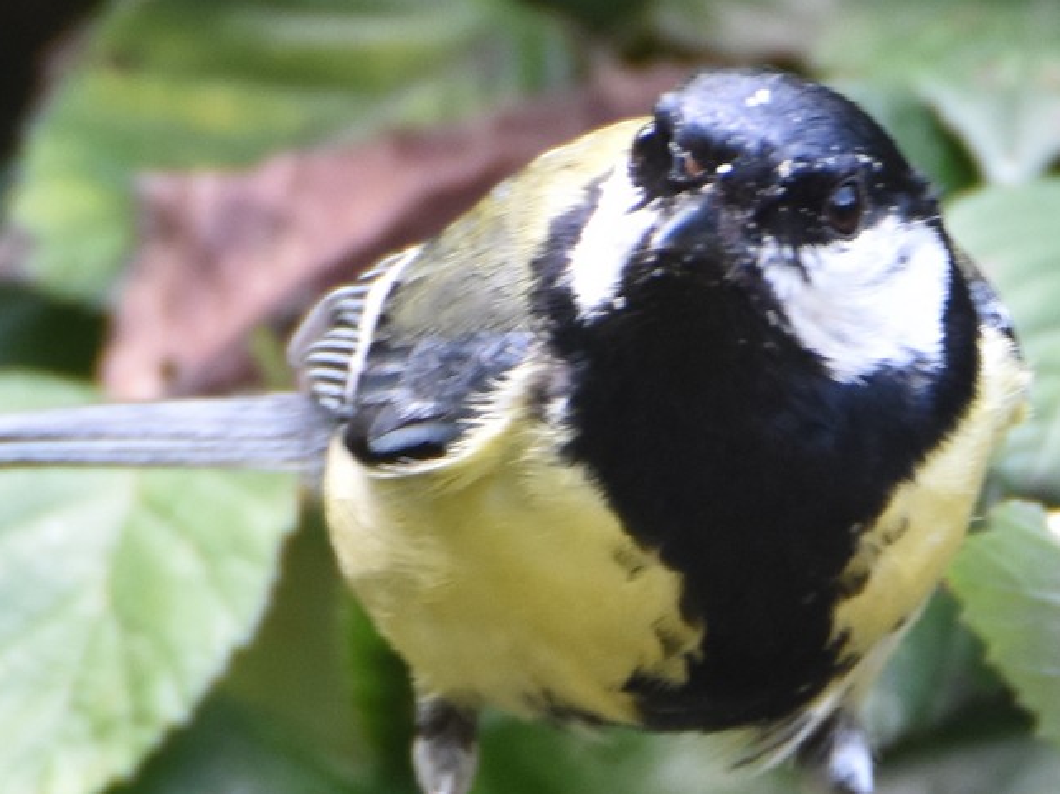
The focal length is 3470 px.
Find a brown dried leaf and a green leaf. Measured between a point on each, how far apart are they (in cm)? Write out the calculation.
Brown dried leaf: at (316, 228), depth ≈ 28.7 cm
Green leaf: at (258, 81), depth ≈ 30.4 cm
Difference in the image plane ≈ 1.6 cm
Depth difference = 30.4 - 28.7 = 1.7 cm
Distance = sqrt(difference in the image plane^2 + depth difference^2) = sqrt(1.6^2 + 1.7^2) = 2.3 cm
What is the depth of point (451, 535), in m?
0.23
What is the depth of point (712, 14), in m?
0.30
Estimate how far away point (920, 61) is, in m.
0.28
